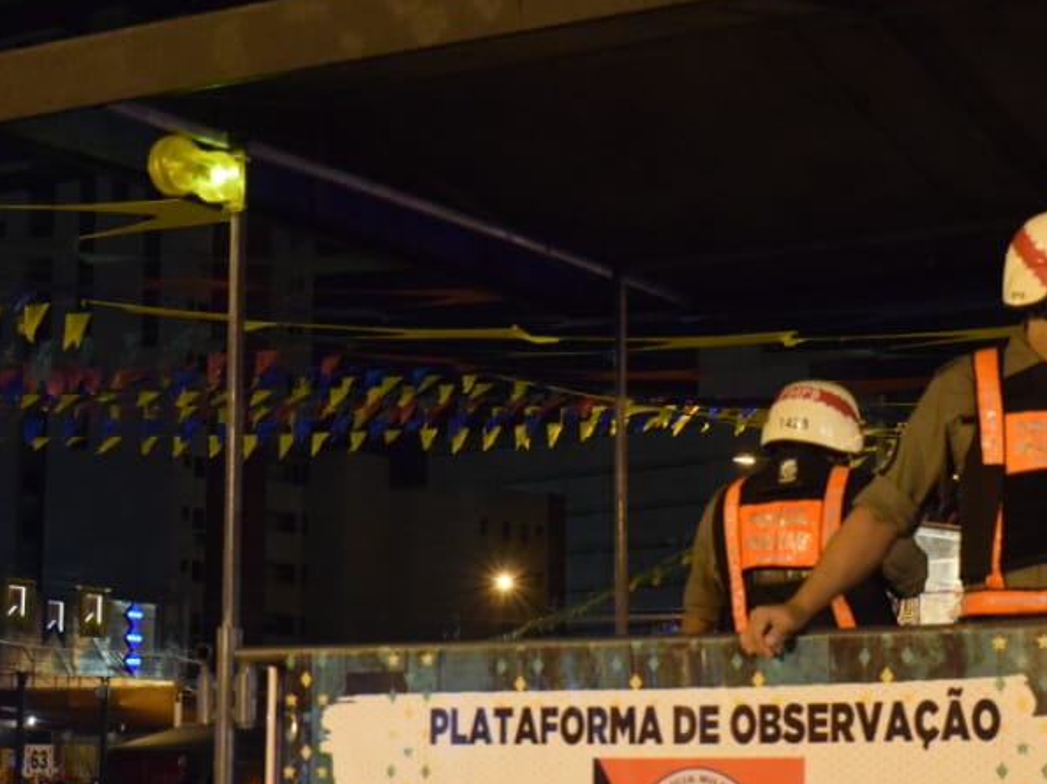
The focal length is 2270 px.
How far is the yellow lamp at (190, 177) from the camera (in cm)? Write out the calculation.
Endpoints: (147, 158), (246, 181)
Physical size ≈ 33.0 cm
Size in the image = sqrt((246 - 147)^2 + (181 - 158)^2) = 102 px
Distance = focal length * physical size / size in the image = 2270 * 33.0 / 102 = 734.4 cm
